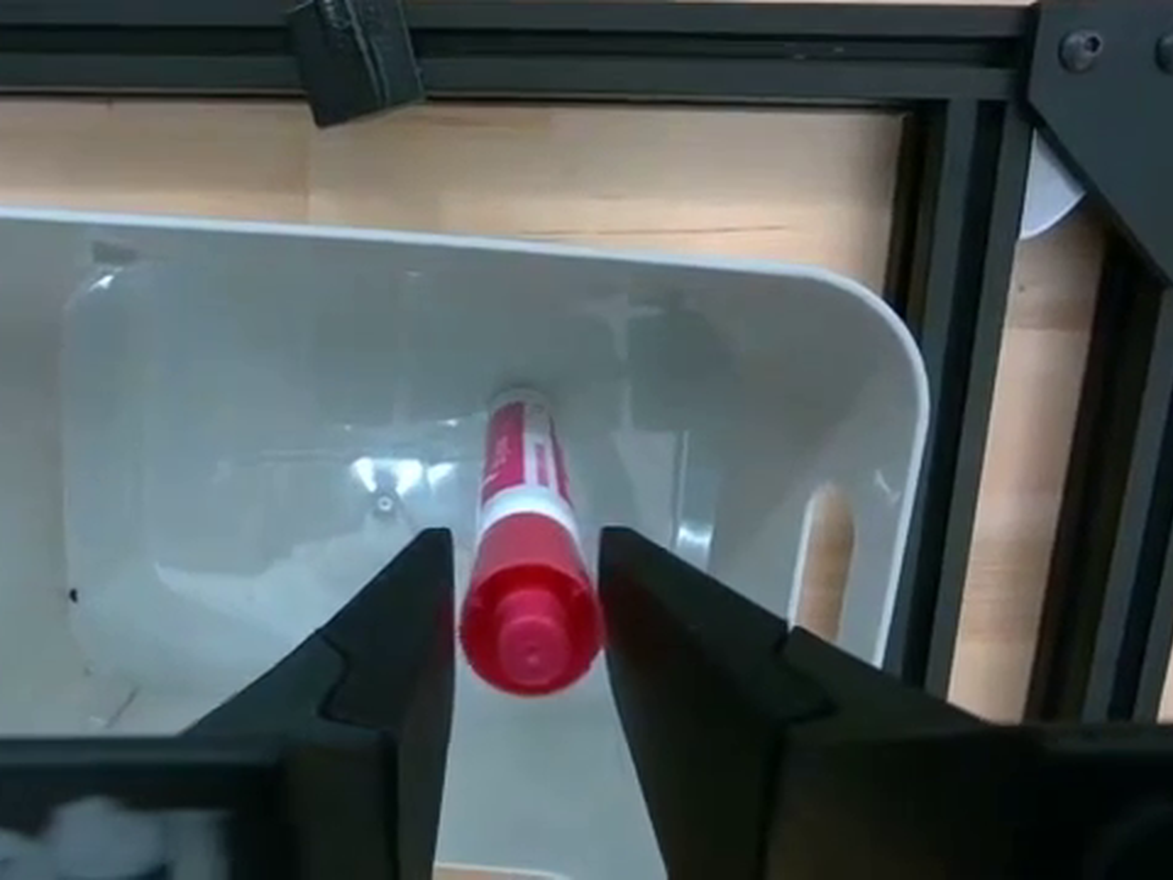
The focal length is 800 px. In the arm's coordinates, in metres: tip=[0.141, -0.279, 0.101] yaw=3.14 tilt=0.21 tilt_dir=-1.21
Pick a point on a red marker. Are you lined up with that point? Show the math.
Red marker: pixel (529, 612)
Spot straight below the gripper: (545, 570)
Offset right in the image: about -0.002 m
Offset up in the image: about 0.000 m
Image right, in the arm's axes = (cos(yaw), sin(yaw)) = (cos(3.14), sin(3.14)) = (-1.000, 0.002)
Image up, in the arm's axes = (-sin(yaw), cos(yaw)) = (-0.002, -1.000)
Move = offset right * image right + offset up * image up = -0.002 * (-1.000, 0.002) + 0.000 * (-0.002, -1.000) = (0.002, 0.000) m
New position = tip + move = (0.141, -0.279) + (0.002, 0.000) = (0.143, -0.279) m
Length of the move = sqrt(0.002^2 + 0.000^2) = 0.002 m
Lined up (within 0.02 m)? 0.002 < 0.02, so yes
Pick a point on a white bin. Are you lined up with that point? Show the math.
White bin: pixel (191, 389)
Spot straight below the gripper: (545, 570)
Offset right in the image: about -0.093 m
Offset up in the image: about 0.013 m
Image right, in the arm's axes = (cos(yaw), sin(yaw)) = (cos(3.14), sin(3.14)) = (-1.000, 0.002)
Image up, in the arm's axes = (-sin(yaw), cos(yaw)) = (-0.002, -1.000)
Move = offset right * image right + offset up * image up = -0.093 * (-1.000, 0.002) + 0.013 * (-0.002, -1.000) = (0.093, -0.013) m
New position = tip + move = (0.141, -0.279) + (0.093, -0.013) = (0.234, -0.292) m
Length of the move = sqrt(0.093^2 + (-0.013)^2) = 0.094 m
Lined up (within 0.02 m)? 0.094 >= 0.02, so no
